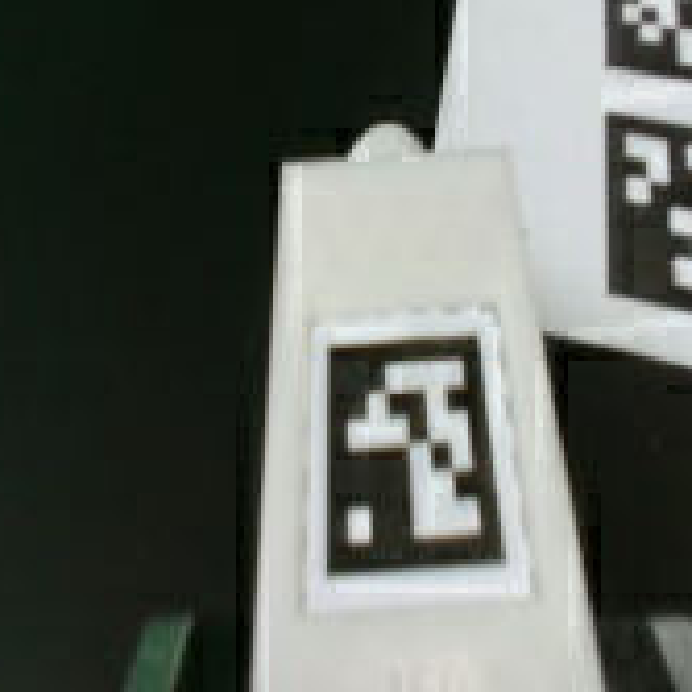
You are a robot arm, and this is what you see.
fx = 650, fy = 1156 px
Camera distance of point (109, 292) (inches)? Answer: about 7.2 in
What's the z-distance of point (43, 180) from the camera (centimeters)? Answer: about 20.5 cm
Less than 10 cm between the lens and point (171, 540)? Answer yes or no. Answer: no
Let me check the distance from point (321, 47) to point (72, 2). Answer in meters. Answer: about 0.096 m
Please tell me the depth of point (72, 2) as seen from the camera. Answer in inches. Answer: about 9.7 in
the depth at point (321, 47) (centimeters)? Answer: about 22.7 cm
